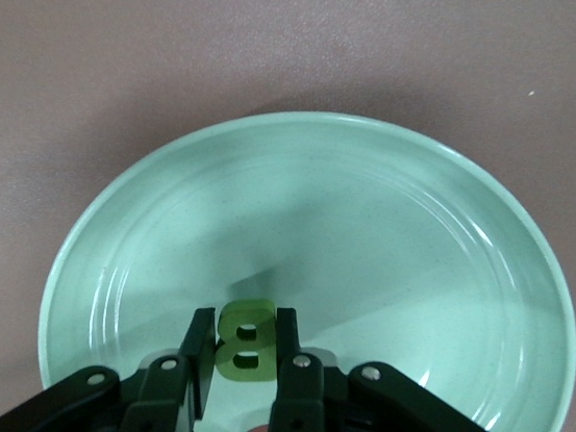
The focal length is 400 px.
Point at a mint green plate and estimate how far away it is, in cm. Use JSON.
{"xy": [408, 262], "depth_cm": 16.3}
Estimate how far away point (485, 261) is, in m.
0.158
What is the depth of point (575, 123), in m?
0.149
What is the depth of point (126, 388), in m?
0.113
